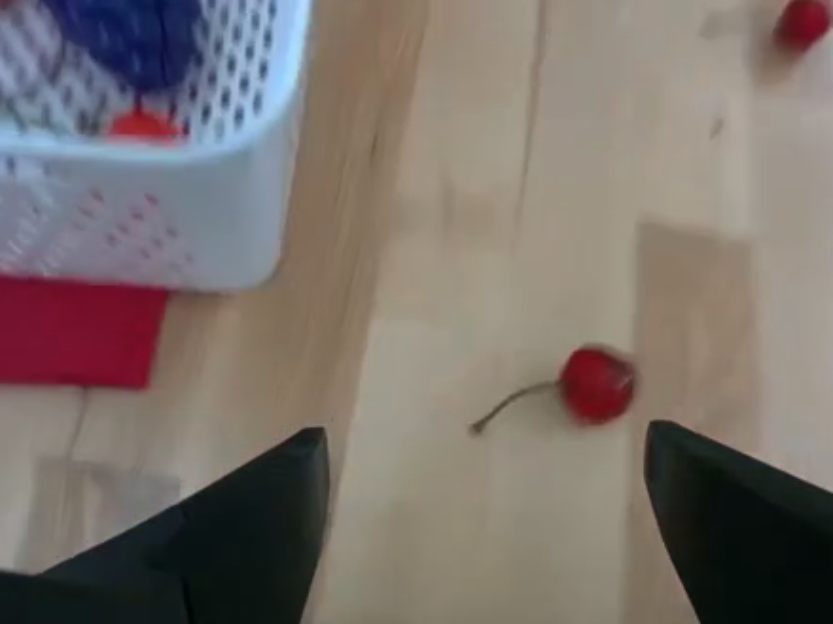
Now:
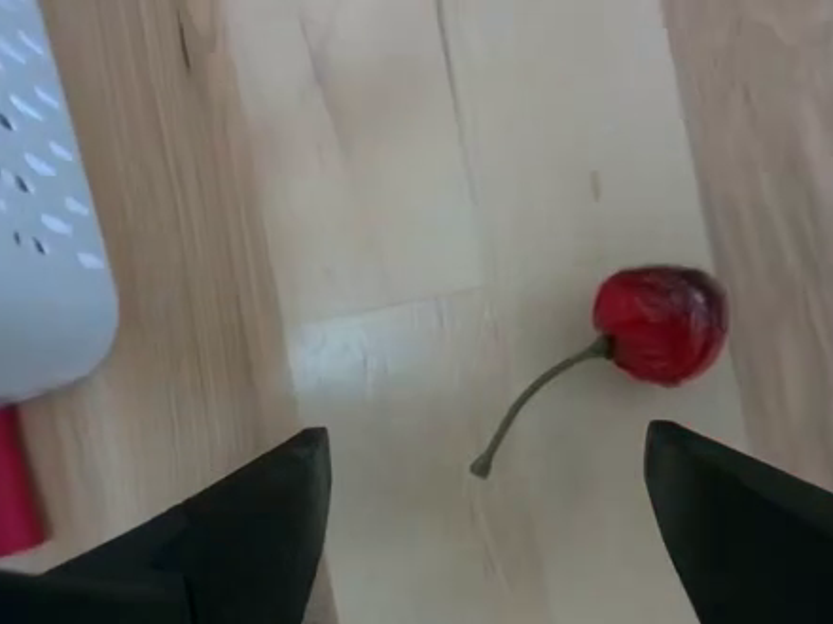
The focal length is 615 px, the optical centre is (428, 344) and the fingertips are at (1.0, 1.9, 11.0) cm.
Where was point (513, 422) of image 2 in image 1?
[503, 409]
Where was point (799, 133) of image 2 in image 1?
[689, 326]
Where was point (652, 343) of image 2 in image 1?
[594, 392]
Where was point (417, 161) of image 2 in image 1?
[483, 255]
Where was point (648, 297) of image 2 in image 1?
[600, 364]
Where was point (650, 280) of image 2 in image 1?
[601, 358]
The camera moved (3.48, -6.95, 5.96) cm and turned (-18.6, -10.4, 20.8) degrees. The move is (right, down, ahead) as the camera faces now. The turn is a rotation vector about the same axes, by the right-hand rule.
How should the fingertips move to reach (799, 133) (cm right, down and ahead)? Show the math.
Match in image 1: (689, 326)
Lens distortion: small
Corrected for the turn = (689, 326) rotated by (18.6, 10.4, -20.8) degrees = (797, -31)
Shift in y = -31 − 133 = -164 px
Pixels from centre = -31 − 344 = -375 px
Depth = (focal length × move down − pixels from centre × move ahead) ÷ shift = (615 × (-6.95) − (-375) × 5.96) ÷ (-164) = (-4274.25 − (-2235)) ÷ (-164) = -2039.25 ÷ (-164) = 12.4 cm
Right of the camera = (x − centre x) × depth ÷ focal length = (799 − 428) × 12.4 ÷ 615 = 7.5 cm
Down from the camera = (y − centre y) × depth ÷ focal length = (133 − 344) × 12.4 ÷ 615 = -4.3 cm
From the fingertips = (right, down, depth) − fingertips = (7.5, -4.3, 12.4) − (1.0, 1.9, 11.0) = (6.5, -6.2, 1.4) cm
If I closed now, would that point be between the fingertips? no
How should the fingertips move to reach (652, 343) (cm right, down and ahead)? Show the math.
Match in image 1: (594, 392)
Lens distortion: small
Corrected for the turn = (594, 392) rotated by (18.6, 10.4, -20.8) degrees = (699, 96)
Shift in y = 96 − 343 = -247 px
Pixels from centre = 96 − 344 = -248 px
Depth = (focal length × move down − pixels from centre × move ahead) ÷ shift = (615 × (-6.95) − (-248) × 5.96) ÷ (-247) = (-4274.25 − (-1478.08)) ÷ (-247) = -2796.17 ÷ (-247) = 11.3 cm
Right of the camera = (x − centre x) × depth ÷ focal length = (652 − 428) × 11.3 ÷ 615 = 4.1 cm
Down from the camera = (y − centre y) × depth ÷ focal length = (343 − 344) × 11.3 ÷ 615 = 0.0 cm
From the fingertips = (right, down, depth) − fingertips = (4.1, 0.0, 11.3) − (1.0, 1.9, 11.0) = (3.1, -1.9, 0.3) cm
If I closed now, would that point be between the fingertips? maybe
